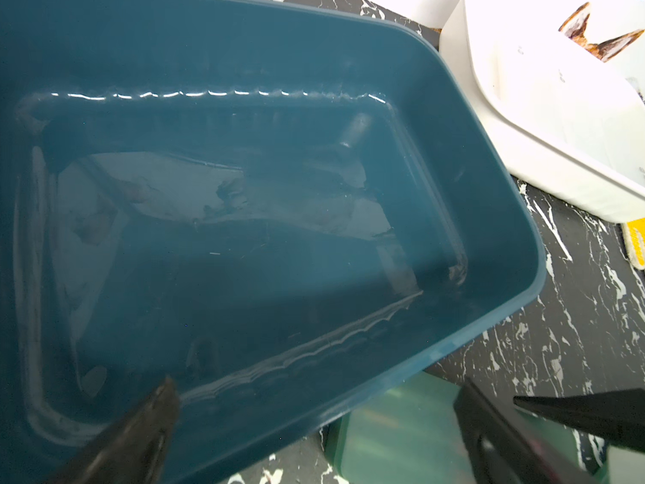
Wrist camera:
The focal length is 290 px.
Query: Which way should you move, and how far in each direction, so you point directly at the blue tub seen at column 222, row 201?
(A) left 7.2 cm, then up 1.1 cm
(B) right 7.2 cm, then up 1.1 cm
Result: (A)
